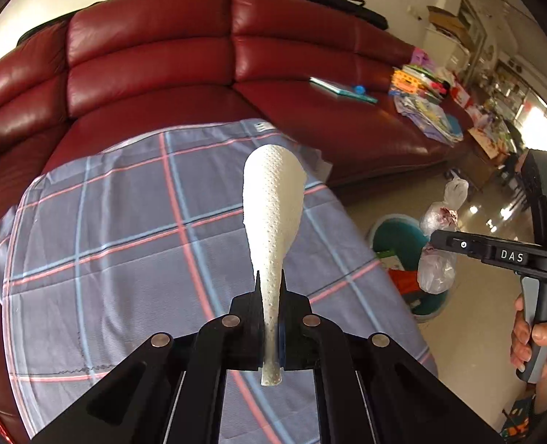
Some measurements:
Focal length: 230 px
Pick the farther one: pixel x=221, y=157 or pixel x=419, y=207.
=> Pixel x=419, y=207.
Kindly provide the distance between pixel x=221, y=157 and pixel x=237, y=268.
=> 0.210 meters.
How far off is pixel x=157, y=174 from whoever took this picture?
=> 0.329 meters.
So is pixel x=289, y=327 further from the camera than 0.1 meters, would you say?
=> No.
